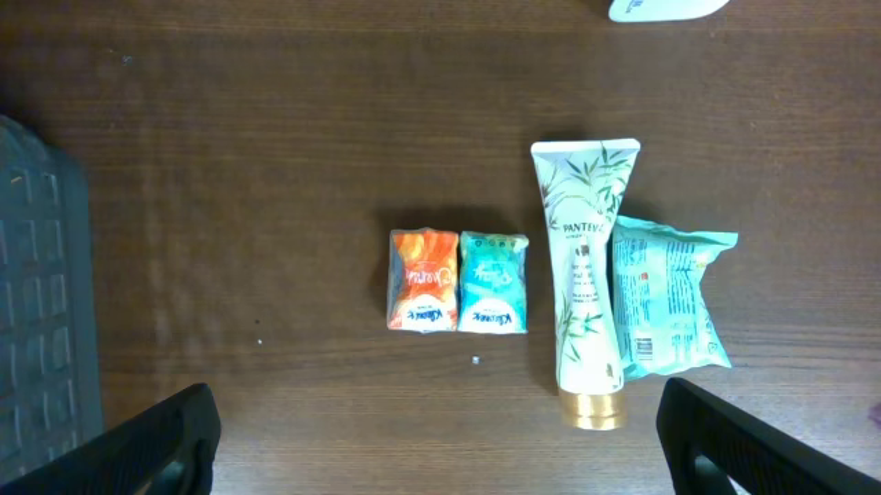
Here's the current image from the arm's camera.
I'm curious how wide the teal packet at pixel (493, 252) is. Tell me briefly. That'd be about 4.6 cm.
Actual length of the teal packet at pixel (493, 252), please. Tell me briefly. I'd guess 7.3 cm.
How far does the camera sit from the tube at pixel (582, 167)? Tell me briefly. Roughly 32.1 cm.
